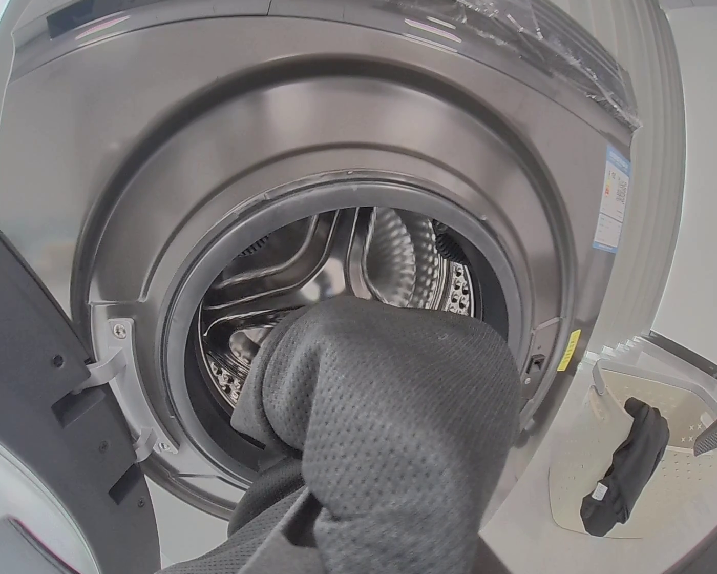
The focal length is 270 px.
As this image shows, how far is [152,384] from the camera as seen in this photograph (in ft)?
0.528

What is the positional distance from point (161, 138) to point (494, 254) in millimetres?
233

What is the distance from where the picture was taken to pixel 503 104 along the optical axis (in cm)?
15.0

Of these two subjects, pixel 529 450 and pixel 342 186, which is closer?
pixel 342 186

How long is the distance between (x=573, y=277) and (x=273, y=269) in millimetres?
416

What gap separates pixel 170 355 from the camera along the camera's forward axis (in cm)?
15.8

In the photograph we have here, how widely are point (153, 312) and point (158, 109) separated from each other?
12.3 cm

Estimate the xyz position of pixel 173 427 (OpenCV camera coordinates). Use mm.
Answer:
(-154, 112, 175)

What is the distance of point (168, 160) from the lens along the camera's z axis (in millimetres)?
126

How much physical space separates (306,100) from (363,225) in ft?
1.040

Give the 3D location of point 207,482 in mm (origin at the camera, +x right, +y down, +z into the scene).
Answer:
(-153, 190, 202)

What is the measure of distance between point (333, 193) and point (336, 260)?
0.296 m

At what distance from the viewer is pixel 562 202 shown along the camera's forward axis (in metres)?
0.186

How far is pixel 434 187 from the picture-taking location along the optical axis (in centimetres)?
16.7

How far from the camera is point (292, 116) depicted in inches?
5.39

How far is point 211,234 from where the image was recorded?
0.144 metres

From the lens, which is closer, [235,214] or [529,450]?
[235,214]

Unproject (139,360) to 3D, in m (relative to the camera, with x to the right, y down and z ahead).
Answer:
(-0.158, 0.049, 0.154)

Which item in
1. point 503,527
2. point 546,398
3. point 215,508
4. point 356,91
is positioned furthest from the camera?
point 503,527

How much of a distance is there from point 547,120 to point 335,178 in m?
0.172

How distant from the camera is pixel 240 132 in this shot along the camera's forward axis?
0.133m

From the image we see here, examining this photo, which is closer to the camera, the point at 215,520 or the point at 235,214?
the point at 235,214

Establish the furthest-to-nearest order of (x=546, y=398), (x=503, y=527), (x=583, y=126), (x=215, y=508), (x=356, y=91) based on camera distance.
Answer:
(x=503, y=527) → (x=546, y=398) → (x=215, y=508) → (x=583, y=126) → (x=356, y=91)
